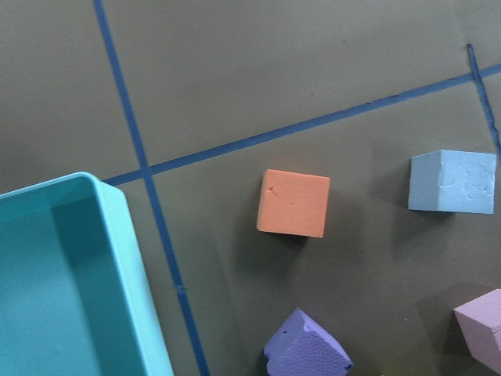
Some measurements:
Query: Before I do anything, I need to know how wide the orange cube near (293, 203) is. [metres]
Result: Approximately 0.064 m.
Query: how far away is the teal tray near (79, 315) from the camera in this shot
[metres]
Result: It's 0.394 m away.
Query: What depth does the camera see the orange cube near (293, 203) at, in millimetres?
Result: Roughly 354 mm.
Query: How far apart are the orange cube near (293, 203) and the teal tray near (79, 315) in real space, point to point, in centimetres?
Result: The distance is about 26.1 cm.
